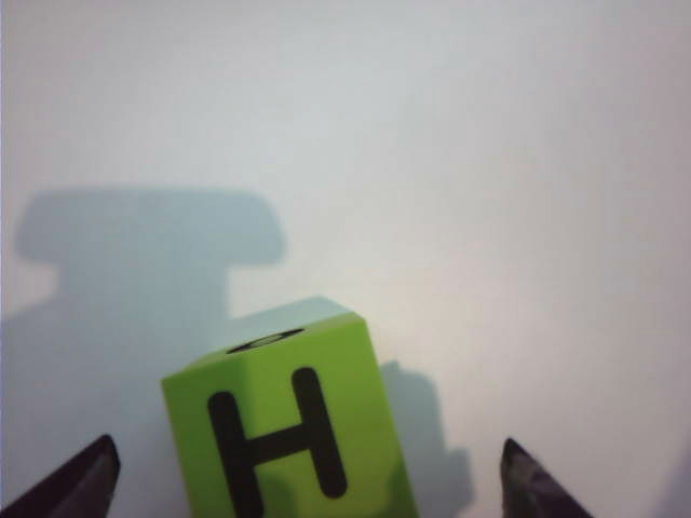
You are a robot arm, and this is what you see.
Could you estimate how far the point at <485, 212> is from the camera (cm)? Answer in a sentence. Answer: The distance between the lens and the point at <485, 212> is 17.5 centimetres.
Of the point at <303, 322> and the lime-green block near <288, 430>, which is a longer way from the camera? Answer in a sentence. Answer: Ranking the point at <303, 322> and the lime-green block near <288, 430> by depth, the farther comes out as the point at <303, 322>.
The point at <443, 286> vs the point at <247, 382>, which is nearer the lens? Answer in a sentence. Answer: Of the point at <443, 286> and the point at <247, 382>, nearest the camera position is the point at <247, 382>.
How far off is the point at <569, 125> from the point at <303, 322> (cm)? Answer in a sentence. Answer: A straight line from the point at <303, 322> to the point at <569, 125> would be 11.9 centimetres long.
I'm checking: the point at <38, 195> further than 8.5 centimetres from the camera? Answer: yes
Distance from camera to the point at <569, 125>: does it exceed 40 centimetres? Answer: no
